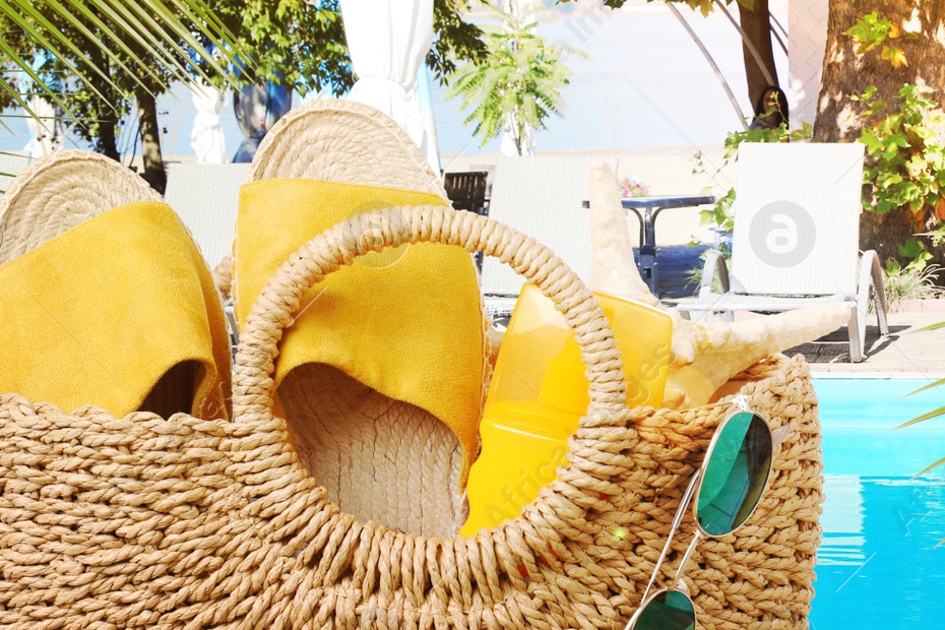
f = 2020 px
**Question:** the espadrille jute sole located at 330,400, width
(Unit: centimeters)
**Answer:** Roughly 7.7 cm

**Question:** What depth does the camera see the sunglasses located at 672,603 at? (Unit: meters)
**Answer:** Roughly 0.842 m

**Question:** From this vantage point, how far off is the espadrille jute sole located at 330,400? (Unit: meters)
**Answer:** Roughly 0.999 m

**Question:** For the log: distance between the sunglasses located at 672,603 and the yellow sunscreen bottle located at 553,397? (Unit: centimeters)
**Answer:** Roughly 12.8 cm

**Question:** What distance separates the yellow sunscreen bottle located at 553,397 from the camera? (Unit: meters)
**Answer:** Roughly 0.921 m

